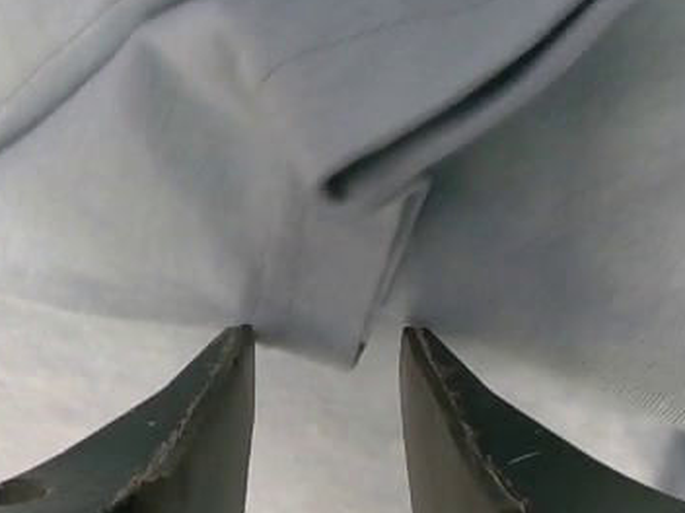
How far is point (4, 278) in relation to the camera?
0.672 ft

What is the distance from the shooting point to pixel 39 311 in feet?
0.70

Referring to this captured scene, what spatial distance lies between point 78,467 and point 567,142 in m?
0.11

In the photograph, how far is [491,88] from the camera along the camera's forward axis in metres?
0.15

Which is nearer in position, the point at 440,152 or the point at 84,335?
the point at 440,152

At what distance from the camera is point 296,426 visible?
193 mm

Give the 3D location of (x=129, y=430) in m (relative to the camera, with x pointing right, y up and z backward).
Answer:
(-0.031, -0.025, -0.102)

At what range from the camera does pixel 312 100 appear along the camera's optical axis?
0.504 feet

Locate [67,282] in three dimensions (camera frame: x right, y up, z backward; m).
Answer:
(-0.075, -0.006, -0.196)

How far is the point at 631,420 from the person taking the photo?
0.16m

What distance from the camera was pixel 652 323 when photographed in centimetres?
15.9

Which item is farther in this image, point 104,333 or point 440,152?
point 104,333

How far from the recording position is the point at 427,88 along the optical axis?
5.74 inches

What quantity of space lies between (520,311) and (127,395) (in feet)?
0.38

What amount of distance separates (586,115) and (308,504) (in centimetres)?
13.2

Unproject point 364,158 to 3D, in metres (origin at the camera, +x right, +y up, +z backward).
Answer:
(0.005, 0.022, -0.159)

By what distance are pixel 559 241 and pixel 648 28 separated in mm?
45

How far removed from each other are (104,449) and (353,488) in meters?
0.12

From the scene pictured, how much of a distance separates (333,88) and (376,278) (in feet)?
0.15

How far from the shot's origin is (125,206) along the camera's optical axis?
184 mm
